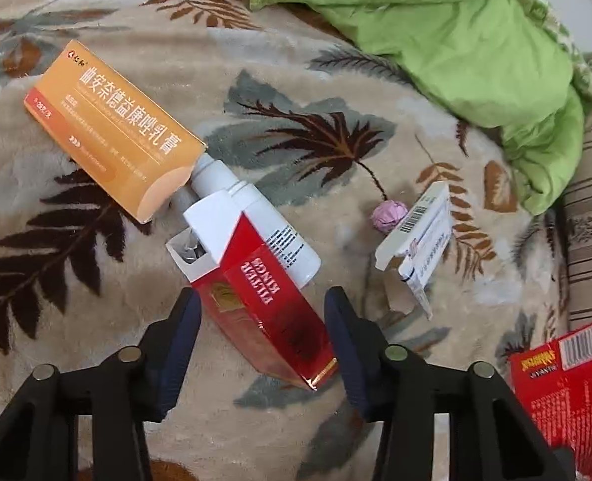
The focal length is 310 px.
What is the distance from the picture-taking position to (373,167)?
9.73 inches

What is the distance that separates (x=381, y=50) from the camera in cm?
33.3

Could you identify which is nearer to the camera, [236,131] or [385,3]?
[236,131]

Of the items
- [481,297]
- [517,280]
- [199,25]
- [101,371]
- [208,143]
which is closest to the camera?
[101,371]

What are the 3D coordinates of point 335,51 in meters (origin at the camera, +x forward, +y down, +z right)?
(0.280, -0.198, 0.047)

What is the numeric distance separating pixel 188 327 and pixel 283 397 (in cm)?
8.6

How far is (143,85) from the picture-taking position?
160 millimetres

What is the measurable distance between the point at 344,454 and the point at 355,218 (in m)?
0.163

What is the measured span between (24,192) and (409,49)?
43.7 centimetres

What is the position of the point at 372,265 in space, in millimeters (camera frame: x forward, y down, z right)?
(211, 18, 54)

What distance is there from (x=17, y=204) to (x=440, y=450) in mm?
338

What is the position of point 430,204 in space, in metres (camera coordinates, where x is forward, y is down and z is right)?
(0.215, -0.026, 0.102)

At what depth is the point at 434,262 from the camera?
228 millimetres

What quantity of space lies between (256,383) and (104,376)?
0.098 meters

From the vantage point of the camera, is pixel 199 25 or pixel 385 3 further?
pixel 385 3

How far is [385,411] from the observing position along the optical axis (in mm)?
68

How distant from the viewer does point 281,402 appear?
152mm

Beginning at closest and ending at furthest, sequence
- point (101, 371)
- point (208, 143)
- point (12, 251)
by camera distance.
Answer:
point (101, 371)
point (12, 251)
point (208, 143)

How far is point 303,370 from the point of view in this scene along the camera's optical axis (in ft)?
0.371

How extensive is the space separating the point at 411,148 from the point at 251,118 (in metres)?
0.176

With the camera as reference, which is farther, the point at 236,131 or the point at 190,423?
the point at 236,131

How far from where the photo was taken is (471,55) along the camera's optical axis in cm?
32.9

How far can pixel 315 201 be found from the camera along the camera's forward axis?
203mm
